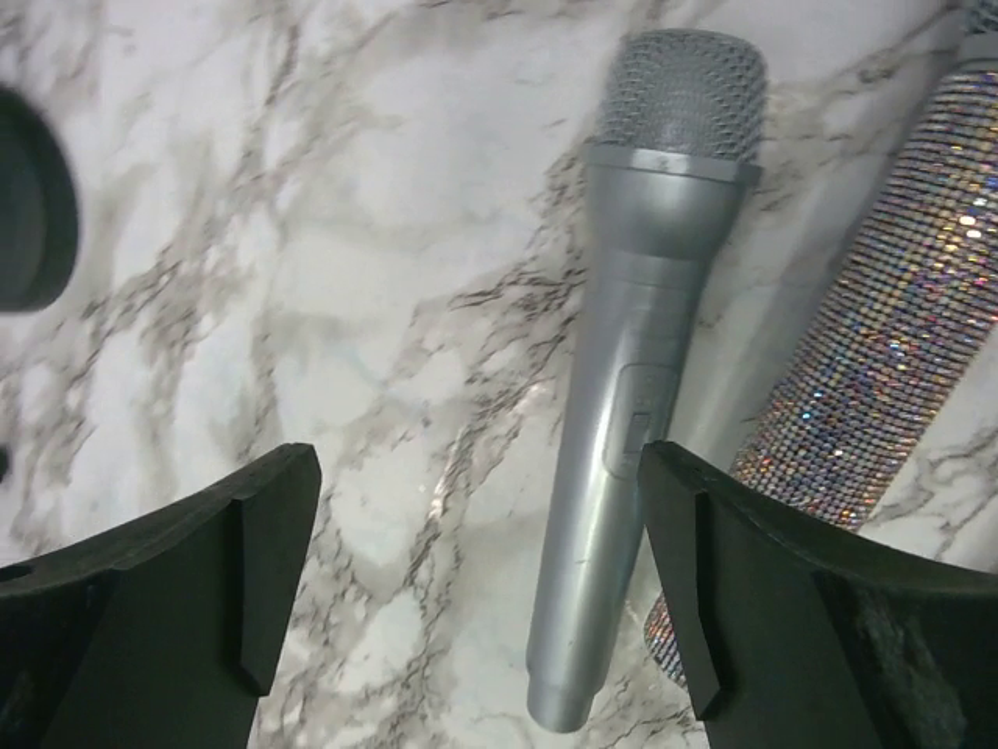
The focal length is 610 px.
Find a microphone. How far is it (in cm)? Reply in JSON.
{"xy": [674, 172], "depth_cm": 15.4}
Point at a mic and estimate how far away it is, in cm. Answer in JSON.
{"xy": [906, 315], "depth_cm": 15.0}
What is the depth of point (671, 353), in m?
0.174
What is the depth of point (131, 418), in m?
0.302
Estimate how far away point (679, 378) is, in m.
0.180
